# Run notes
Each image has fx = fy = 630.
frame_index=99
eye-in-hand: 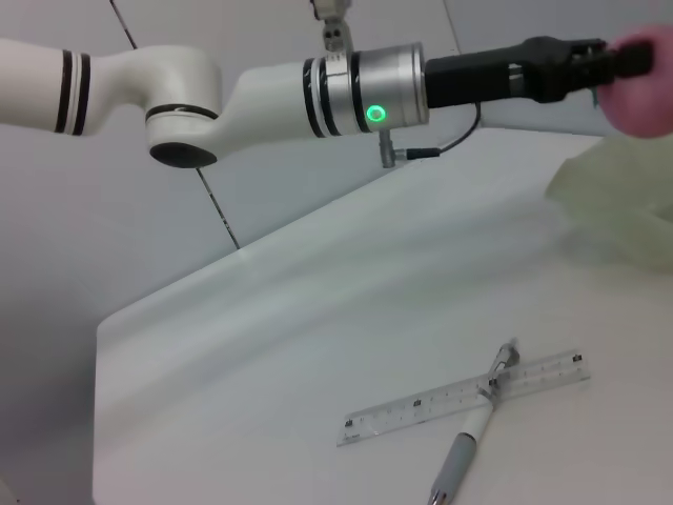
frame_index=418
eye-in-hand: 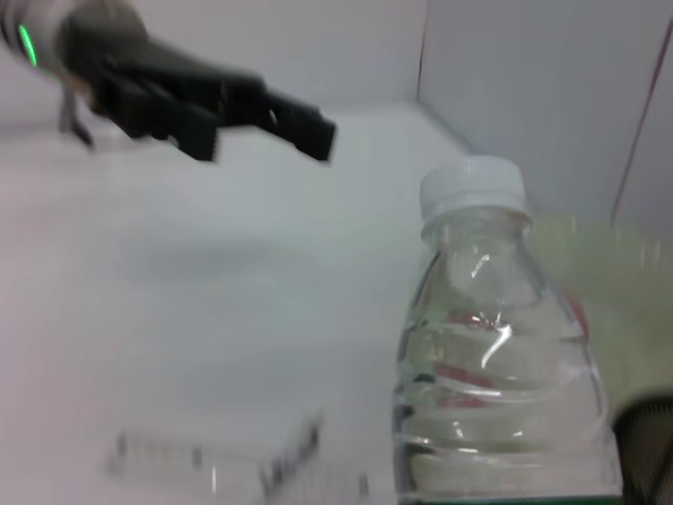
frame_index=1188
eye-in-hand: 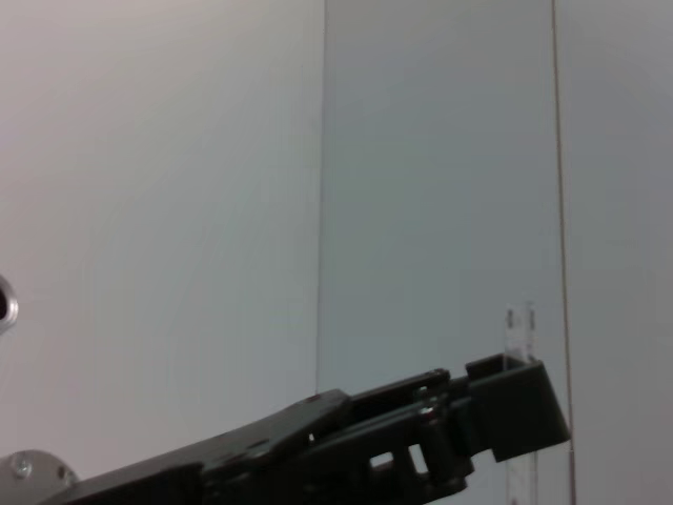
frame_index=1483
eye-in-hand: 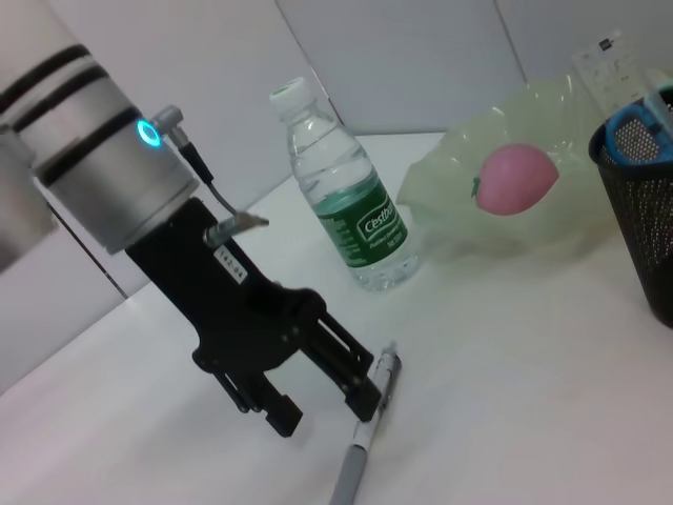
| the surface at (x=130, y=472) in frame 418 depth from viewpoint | 0.376 metres |
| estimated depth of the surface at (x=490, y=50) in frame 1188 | 0.594 metres |
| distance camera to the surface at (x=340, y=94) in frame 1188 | 0.823 metres |
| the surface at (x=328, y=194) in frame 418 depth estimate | 0.678 metres |
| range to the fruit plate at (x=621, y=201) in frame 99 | 0.513 metres |
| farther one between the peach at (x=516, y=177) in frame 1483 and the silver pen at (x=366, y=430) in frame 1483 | the peach |
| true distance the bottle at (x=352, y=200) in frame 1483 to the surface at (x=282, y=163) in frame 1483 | 0.476 metres |
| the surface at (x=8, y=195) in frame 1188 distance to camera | 0.659 metres |
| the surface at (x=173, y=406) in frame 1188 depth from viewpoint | 0.729 metres |
